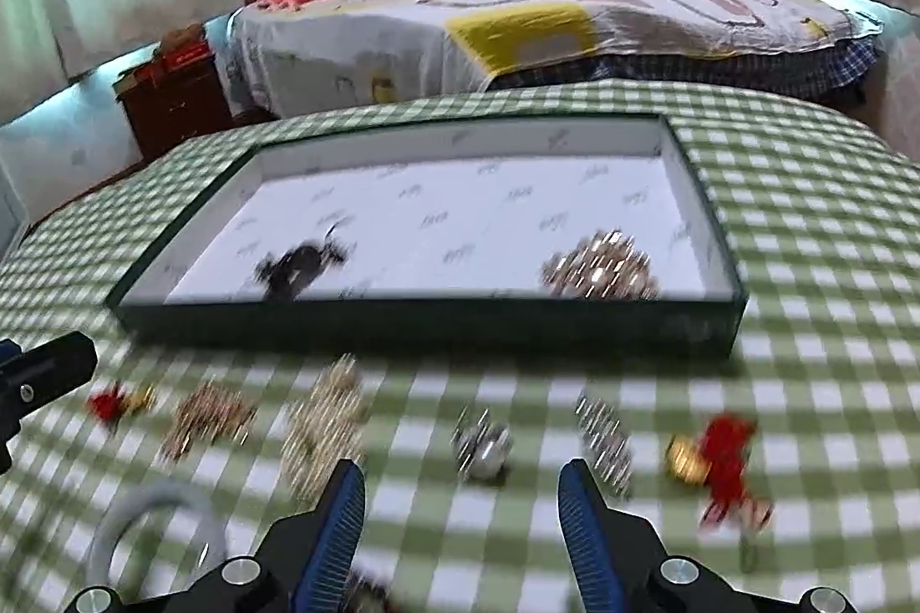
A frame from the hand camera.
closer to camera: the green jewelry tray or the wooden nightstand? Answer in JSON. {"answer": "green jewelry tray"}
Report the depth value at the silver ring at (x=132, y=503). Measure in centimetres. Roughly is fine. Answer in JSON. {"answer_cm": 19}
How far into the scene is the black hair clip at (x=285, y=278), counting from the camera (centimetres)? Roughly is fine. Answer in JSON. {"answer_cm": 27}
